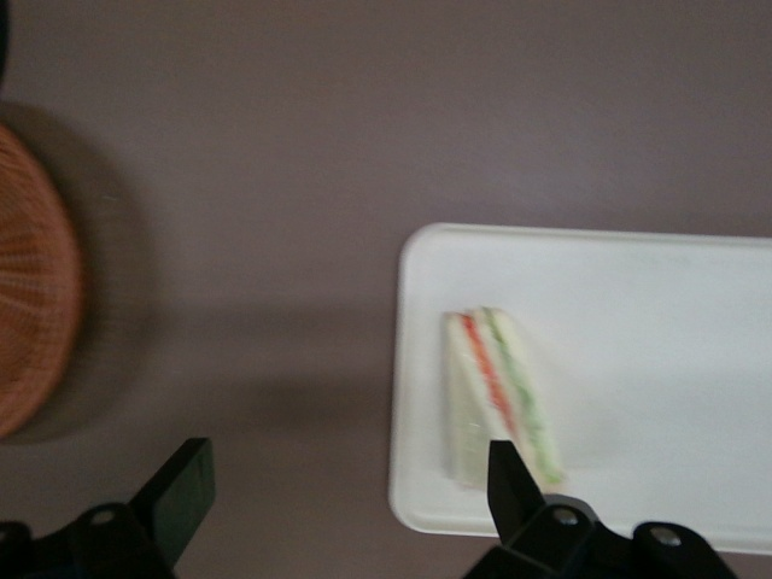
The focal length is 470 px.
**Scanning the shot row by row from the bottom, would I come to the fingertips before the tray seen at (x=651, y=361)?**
Yes.

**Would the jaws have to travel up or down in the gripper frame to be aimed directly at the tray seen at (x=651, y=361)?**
Down.

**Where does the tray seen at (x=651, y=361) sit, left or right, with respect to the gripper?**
Right.

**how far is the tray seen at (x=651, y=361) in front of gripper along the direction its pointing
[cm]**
21.6 cm.

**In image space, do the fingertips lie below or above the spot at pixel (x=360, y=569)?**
Above.

